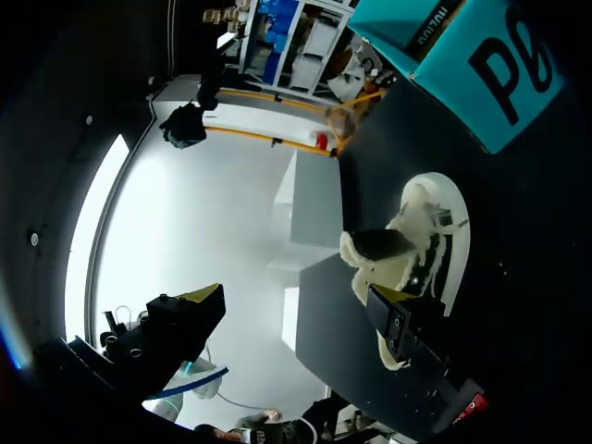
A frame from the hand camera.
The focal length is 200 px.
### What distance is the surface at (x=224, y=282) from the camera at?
1.51 m.

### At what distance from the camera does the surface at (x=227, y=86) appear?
1.61 m.

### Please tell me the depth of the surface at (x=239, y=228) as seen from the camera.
1.69 m.

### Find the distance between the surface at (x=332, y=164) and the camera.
0.58 m.

